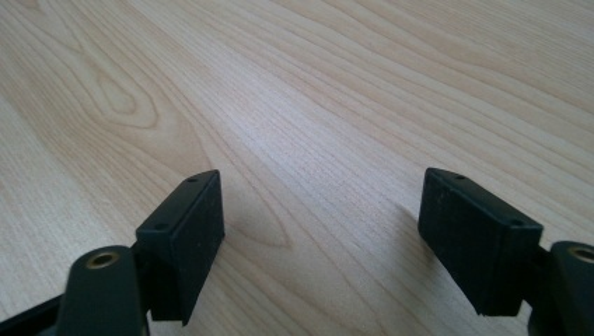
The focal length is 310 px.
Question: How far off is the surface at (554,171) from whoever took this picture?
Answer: About 4.8in.

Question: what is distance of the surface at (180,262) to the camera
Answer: 2.4in.

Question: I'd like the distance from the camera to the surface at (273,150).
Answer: The depth is 4.9in.

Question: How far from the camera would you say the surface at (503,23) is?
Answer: 6.6in from the camera.

